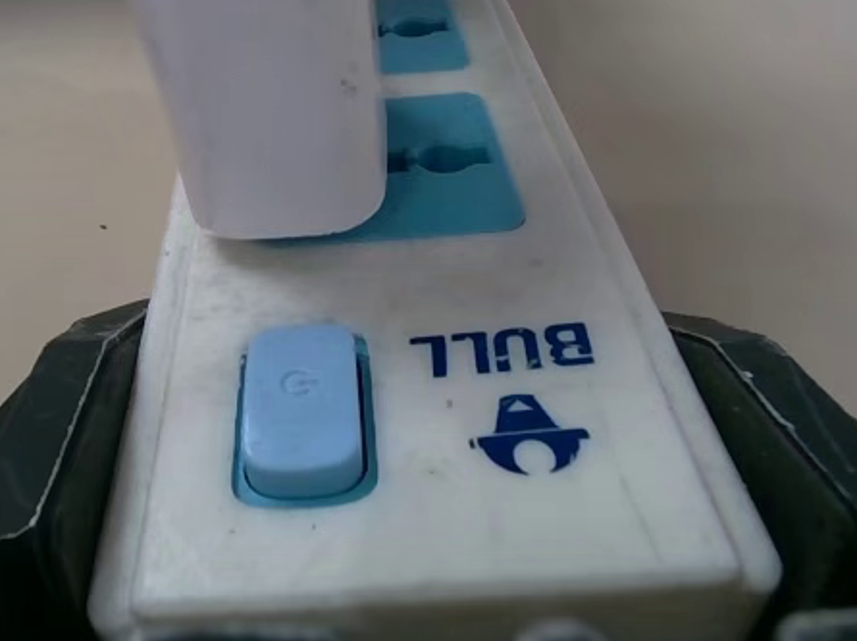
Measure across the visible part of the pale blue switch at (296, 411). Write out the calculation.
True span ≈ 1.1 cm
Edges: (241, 411), (361, 411)
Span in pixels = 361 − 241 = 120 px
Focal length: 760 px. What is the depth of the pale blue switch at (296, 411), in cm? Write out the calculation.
Depth = focal length × true span ÷ span in pixels = 760 × 1.1 ÷ 120 = 7.0 cm
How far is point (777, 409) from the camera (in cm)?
6.7
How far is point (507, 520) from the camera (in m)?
0.063
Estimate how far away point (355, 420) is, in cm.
6.7
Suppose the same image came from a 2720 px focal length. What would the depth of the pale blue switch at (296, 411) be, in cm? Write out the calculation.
Depth = focal length × true span ÷ span in pixels = 2720 × 1.1 ÷ 120 = 24.9 cm
